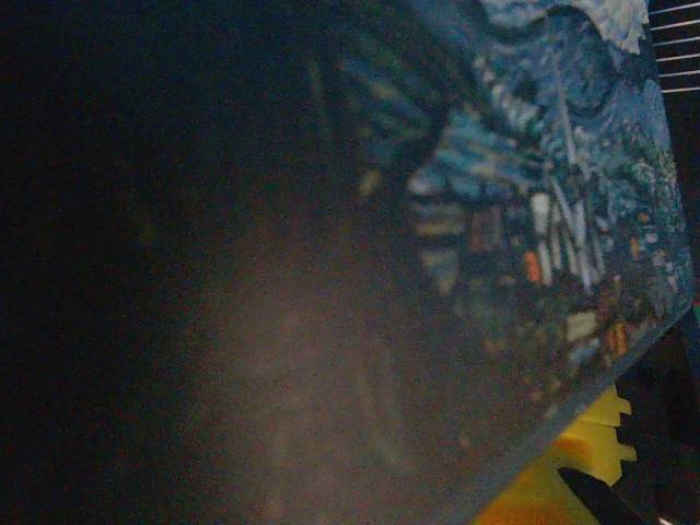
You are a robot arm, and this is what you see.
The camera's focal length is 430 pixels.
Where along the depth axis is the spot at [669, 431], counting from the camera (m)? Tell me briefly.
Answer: 0.106 m, roughly.
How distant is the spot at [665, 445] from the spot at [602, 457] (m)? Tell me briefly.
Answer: Just about 0.017 m.
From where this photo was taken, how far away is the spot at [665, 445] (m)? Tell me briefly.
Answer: Around 0.102 m.
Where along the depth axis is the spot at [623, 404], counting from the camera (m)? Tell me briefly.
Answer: Roughly 0.106 m from the viewpoint.
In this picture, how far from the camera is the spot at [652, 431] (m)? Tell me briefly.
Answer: 0.105 m, roughly.
